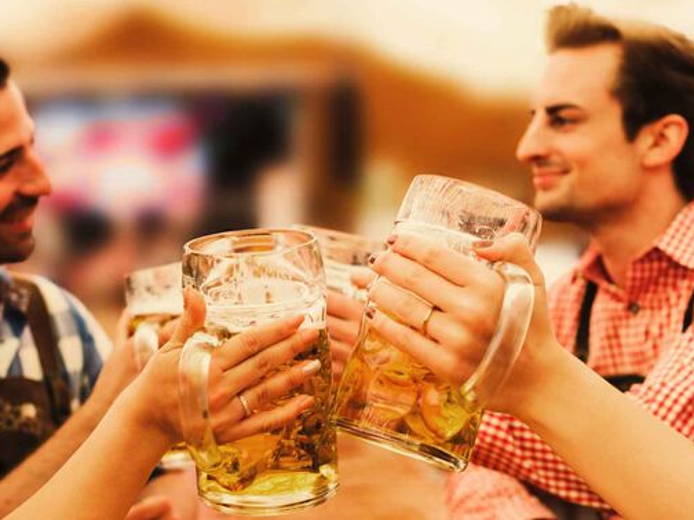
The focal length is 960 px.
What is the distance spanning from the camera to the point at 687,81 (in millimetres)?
2049

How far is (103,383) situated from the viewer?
4.48 feet

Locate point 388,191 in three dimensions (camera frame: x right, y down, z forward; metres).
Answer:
(0.19, -0.30, 4.20)

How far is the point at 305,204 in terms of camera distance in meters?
4.06

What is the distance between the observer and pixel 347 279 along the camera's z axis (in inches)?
48.3

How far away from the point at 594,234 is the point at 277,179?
221 cm

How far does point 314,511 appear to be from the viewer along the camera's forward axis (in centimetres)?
131

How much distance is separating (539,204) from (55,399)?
40.9 inches

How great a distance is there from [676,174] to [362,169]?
2171mm

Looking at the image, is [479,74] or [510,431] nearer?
[510,431]

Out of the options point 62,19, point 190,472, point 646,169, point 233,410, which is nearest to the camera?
point 233,410

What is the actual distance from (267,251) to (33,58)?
2899mm

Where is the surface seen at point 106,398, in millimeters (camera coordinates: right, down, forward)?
(-339, 195, 1352)

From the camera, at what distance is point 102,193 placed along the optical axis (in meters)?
3.59

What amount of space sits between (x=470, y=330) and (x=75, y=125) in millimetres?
2972

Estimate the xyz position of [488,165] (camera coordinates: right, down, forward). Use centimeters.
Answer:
(55, -36, 369)

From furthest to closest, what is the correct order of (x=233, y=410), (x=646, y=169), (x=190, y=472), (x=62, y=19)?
(x=62, y=19) > (x=646, y=169) > (x=190, y=472) > (x=233, y=410)

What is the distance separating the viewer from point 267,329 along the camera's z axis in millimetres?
834

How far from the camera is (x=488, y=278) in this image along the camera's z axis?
0.83 metres

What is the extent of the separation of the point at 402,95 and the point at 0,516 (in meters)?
2.99

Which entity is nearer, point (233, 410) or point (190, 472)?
point (233, 410)

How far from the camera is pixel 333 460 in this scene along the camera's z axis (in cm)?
95

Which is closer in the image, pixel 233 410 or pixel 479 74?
pixel 233 410
